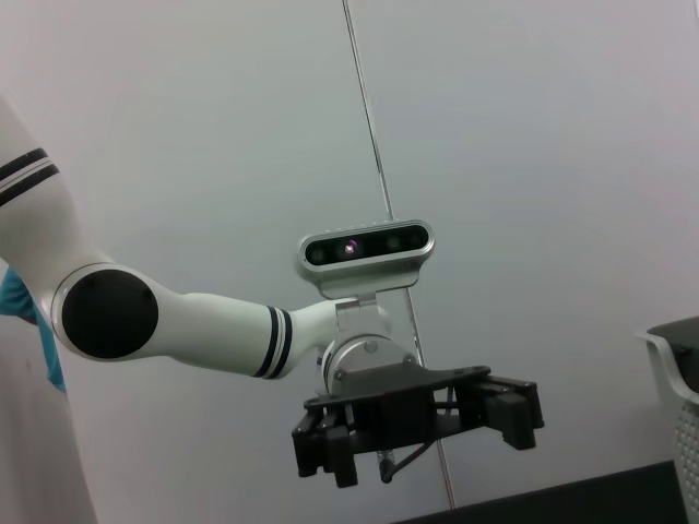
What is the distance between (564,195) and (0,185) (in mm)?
596

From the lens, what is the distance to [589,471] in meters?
0.787

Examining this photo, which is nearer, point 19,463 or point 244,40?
point 244,40

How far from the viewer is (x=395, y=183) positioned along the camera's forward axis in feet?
2.501

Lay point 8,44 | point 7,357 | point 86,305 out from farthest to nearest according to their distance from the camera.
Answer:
1. point 7,357
2. point 8,44
3. point 86,305

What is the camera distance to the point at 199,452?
2.428ft

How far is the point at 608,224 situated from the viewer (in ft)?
2.617

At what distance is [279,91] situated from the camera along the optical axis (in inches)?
29.37

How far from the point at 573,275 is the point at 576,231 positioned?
0.171 feet

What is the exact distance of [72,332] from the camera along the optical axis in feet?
1.433

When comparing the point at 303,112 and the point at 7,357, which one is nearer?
the point at 303,112

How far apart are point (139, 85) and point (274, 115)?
149 mm

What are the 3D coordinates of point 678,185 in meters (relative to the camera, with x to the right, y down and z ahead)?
(0.390, -0.095, 0.810)

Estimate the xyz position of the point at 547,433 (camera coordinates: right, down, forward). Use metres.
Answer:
(0.224, 0.201, 0.783)

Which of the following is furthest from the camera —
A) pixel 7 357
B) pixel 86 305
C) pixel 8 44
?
pixel 7 357

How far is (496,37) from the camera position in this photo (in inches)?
30.56

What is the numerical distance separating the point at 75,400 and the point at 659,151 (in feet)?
2.409

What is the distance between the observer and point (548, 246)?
2.583 feet

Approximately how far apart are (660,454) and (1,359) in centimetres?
103.7

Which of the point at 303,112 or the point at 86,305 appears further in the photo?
the point at 303,112

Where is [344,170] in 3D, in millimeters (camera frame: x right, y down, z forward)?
(-14, -106, 755)

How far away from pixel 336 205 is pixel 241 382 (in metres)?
0.227

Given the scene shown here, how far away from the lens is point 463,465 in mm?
769
